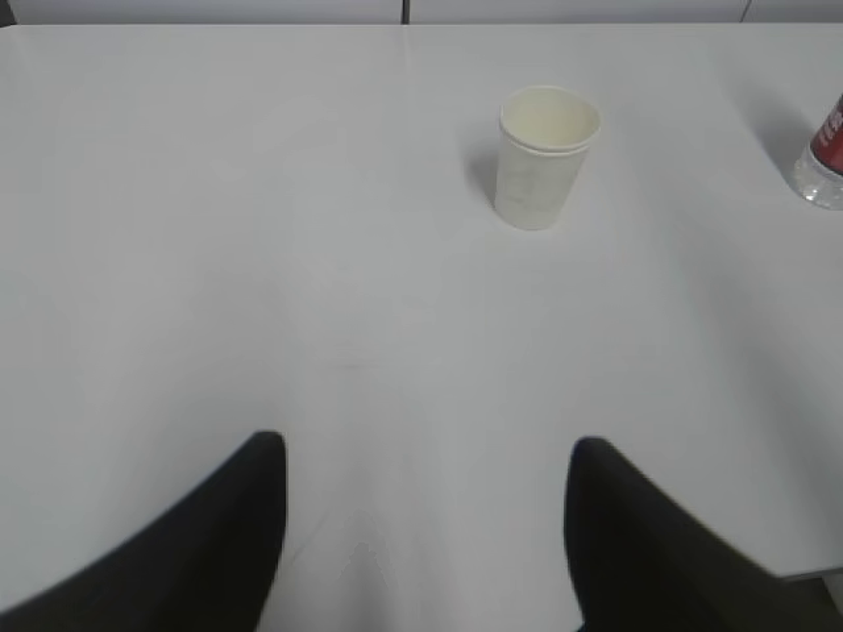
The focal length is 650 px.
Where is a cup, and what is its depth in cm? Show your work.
Location: (548, 124)
Edge pixels: (504, 218), (563, 90)
Apparent span = √((563 − 504)² + (218 − 90)²) = 141 px
Real span ≈ 10.0 cm
Distance = focal length × real span ÷ apparent span = 650 × 10.0 ÷ 141 = 46.1 cm
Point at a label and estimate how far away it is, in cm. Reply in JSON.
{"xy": [826, 145], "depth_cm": 50.0}
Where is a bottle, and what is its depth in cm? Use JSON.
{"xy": [818, 171], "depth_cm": 51.1}
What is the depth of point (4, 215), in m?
0.47
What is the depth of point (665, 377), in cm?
40.9
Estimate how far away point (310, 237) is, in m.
0.47
